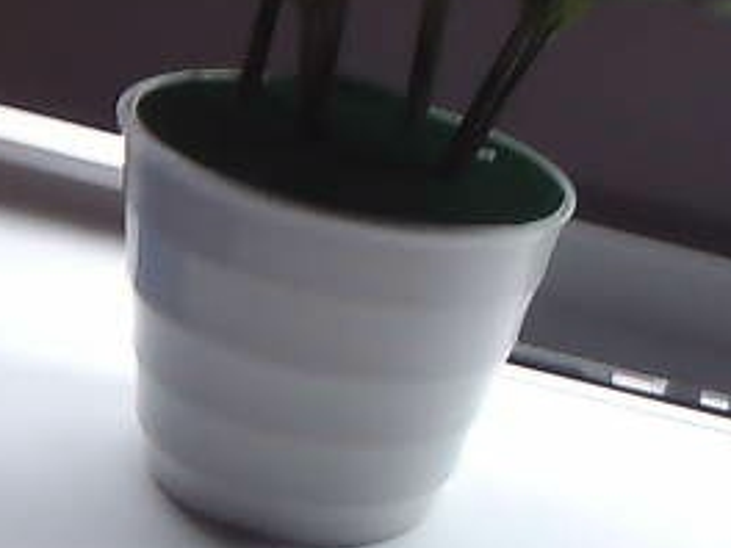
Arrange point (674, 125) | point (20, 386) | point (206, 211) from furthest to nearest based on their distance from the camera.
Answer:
point (674, 125), point (20, 386), point (206, 211)

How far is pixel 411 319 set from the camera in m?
0.41

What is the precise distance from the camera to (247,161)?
470 millimetres

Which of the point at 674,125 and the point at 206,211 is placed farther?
the point at 674,125

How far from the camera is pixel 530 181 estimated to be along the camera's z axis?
47.7 centimetres

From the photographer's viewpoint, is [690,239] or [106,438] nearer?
[106,438]

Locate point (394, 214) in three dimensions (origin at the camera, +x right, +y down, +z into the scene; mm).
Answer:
(11, -21, 454)

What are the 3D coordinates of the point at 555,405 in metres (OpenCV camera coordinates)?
(0.092, 0.064, 0.605)

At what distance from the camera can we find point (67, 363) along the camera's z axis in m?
0.56

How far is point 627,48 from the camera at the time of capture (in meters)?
0.70

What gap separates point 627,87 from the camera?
71.0cm

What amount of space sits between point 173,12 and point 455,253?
406 mm

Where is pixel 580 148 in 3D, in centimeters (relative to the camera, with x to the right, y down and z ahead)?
(12.4, -7.4, 72.7)

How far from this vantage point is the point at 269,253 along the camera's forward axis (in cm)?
39.8

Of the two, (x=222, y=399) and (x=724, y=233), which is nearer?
(x=222, y=399)

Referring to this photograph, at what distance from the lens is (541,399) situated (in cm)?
60.8

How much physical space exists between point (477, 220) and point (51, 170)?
1.271 feet

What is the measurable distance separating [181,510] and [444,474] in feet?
0.32

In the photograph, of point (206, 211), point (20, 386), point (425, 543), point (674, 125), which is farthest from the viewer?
point (674, 125)

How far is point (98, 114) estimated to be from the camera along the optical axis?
0.78 m

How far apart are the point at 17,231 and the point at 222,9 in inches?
6.85

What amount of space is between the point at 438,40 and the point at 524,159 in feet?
0.18

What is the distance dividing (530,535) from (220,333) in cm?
15.7
